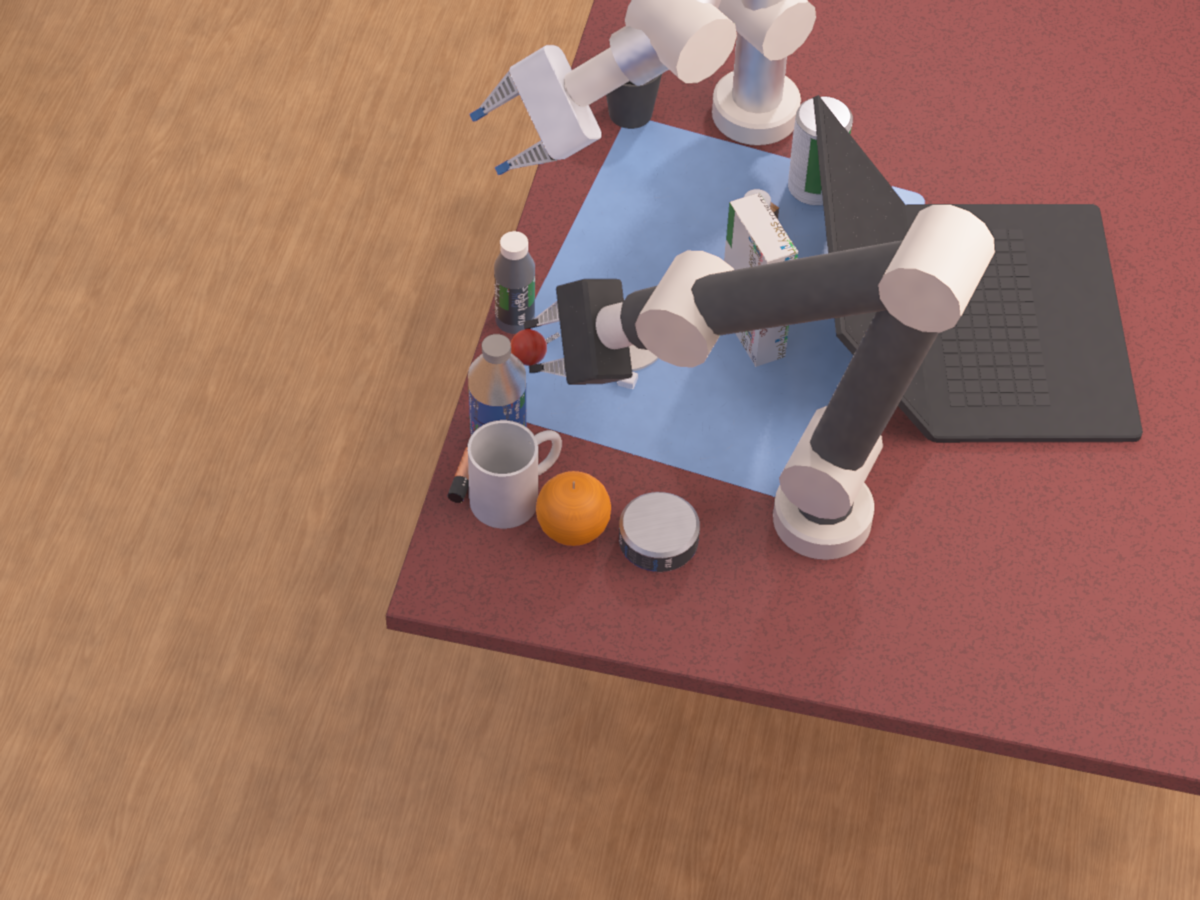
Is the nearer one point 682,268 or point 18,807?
point 682,268

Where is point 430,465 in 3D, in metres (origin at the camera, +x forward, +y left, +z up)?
(3.420, 0.237, -0.022)

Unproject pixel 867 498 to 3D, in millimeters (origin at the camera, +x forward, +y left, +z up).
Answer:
(2597, -285, -52)

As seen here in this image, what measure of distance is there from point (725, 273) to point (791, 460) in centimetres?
22.5

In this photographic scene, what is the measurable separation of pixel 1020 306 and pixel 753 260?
0.350 metres

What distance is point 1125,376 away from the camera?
2.734m

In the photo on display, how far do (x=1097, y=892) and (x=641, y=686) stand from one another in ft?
2.088

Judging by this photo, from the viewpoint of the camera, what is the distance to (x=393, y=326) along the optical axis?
11.718 ft

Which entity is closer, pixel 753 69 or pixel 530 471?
pixel 530 471

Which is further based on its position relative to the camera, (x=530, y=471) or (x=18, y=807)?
(x=18, y=807)

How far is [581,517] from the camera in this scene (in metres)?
2.544

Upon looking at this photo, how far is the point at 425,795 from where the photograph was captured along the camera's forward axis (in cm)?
310.4

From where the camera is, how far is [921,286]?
7.247 ft

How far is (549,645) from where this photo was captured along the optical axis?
252.0 centimetres

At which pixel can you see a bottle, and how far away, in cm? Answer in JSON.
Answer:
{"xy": [496, 385], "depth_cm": 257.0}

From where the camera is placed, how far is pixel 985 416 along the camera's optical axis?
269.6 centimetres

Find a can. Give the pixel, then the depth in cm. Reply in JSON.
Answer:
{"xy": [659, 532], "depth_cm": 256.6}

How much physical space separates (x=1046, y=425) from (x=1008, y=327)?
0.470 ft

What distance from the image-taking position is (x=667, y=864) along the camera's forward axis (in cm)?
305.1
